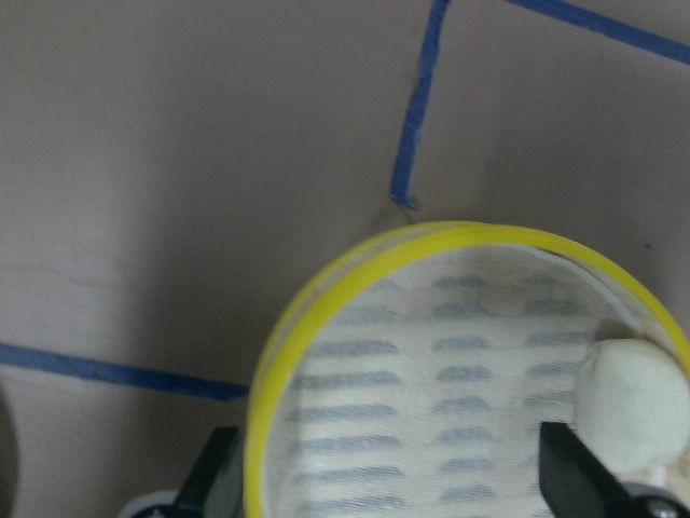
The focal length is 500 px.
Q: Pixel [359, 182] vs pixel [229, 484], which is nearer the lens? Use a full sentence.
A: Of pixel [359, 182] and pixel [229, 484], nearest the camera position is pixel [229, 484].
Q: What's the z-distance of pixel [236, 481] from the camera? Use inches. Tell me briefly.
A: The z-distance from the camera to pixel [236, 481] is 5.6 in.
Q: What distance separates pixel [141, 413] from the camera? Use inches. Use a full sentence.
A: From the viewpoint of this photo, pixel [141, 413] is 10.4 in away.
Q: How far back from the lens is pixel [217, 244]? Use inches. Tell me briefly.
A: The camera's distance to pixel [217, 244] comes out to 10.3 in.
